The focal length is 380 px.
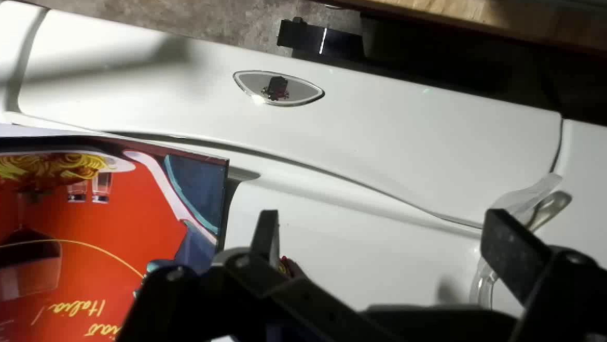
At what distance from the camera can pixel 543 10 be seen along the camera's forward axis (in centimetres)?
39.5

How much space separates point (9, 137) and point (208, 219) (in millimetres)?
176

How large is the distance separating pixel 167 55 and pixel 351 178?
23.8 centimetres

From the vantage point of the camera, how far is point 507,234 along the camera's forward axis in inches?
5.43

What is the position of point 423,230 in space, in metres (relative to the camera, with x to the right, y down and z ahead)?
(0.105, 0.052, 0.330)

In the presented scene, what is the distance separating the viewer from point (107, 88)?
40.4 cm

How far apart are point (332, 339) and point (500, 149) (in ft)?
1.096

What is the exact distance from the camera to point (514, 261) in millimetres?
133

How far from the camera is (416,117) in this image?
1.212 feet

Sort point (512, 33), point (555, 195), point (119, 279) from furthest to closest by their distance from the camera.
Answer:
point (512, 33) > point (119, 279) > point (555, 195)

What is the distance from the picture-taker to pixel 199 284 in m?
0.110

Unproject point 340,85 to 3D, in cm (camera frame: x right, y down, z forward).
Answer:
(3.7, -8.6, 38.5)

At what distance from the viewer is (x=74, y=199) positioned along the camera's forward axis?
0.362 meters

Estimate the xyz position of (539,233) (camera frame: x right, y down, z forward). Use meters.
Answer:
(0.209, 0.055, 0.331)

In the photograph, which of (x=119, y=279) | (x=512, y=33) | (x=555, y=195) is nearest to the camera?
(x=555, y=195)

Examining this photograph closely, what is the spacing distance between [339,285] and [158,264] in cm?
17.3

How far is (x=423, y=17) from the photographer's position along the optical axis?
1.424ft

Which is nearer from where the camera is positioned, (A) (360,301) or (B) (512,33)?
(A) (360,301)

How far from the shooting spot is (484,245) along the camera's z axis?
15.7 cm

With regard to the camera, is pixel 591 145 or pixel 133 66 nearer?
pixel 591 145

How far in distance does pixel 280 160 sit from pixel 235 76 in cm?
10.0

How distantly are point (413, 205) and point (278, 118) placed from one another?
0.153 metres
